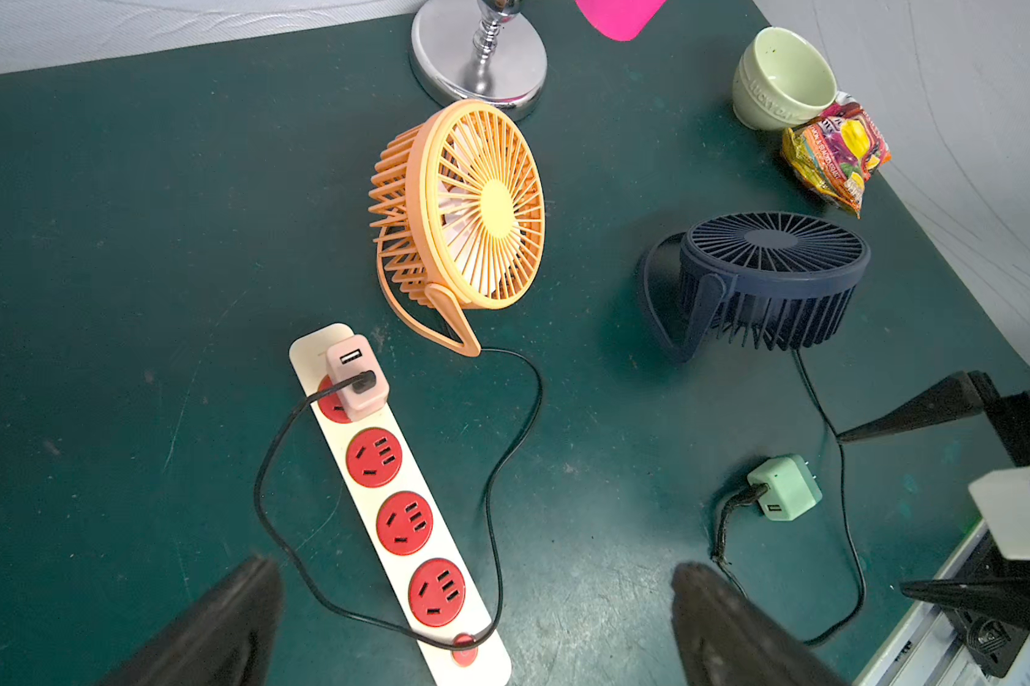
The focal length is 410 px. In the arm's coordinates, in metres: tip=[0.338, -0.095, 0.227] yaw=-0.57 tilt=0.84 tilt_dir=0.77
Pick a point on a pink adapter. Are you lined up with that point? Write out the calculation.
Pink adapter: at (362, 401)
Going straight down, the gripper lands at: (408, 534)
Error right in the image ≈ -0.033 m
Error up in the image ≈ 0.069 m
Image right, in the arm's axes = (cos(yaw), sin(yaw)) = (cos(-0.57), sin(-0.57)) = (0.842, -0.540)
Image up, in the arm's axes = (-sin(yaw), cos(yaw)) = (0.540, 0.842)
Move = error right × image right + error up × image up = -0.033 × (0.842, -0.540) + 0.069 × (0.540, 0.842) = (0.009, 0.076) m
New position = tip + move = (0.338, -0.095) + (0.009, 0.076) = (0.347, -0.019) m
Distance to move = √(0.009² + 0.076²) = 0.077 m
Lined up (within 0.02 m)? 0.077 ≥ 0.02, so no
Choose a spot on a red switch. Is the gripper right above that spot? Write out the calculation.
Red switch: at (463, 656)
Going straight down, the gripper lands at: (408, 534)
Error right in the image ≈ 0.037 m
Error up in the image ≈ -0.064 m
Image right, in the arm's axes = (cos(yaw), sin(yaw)) = (cos(-0.57), sin(-0.57)) = (0.842, -0.540)
Image up, in the arm's axes = (-sin(yaw), cos(yaw)) = (0.540, 0.842)
Move = error right × image right + error up × image up = 0.037 × (0.842, -0.540) + (-0.064) × (0.540, 0.842) = (-0.003, -0.074) m
New position = tip + move = (0.338, -0.095) + (-0.003, -0.074) = (0.335, -0.169) m
Distance to move = √((-0.003)² + (-0.074)²) = 0.074 m
Lined up (within 0.02 m)? 0.074 ≥ 0.02, so no
